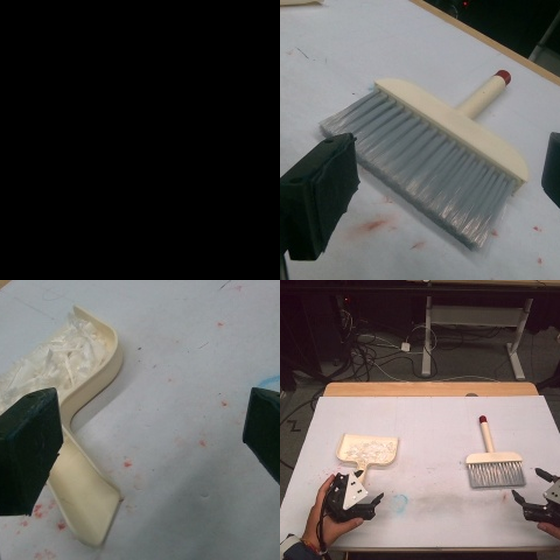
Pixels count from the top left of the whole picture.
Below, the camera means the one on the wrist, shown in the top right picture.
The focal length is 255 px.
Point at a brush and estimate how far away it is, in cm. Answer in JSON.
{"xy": [440, 140], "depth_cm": 21.6}
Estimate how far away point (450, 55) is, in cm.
37.5
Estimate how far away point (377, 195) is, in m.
0.18
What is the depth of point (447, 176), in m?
0.20
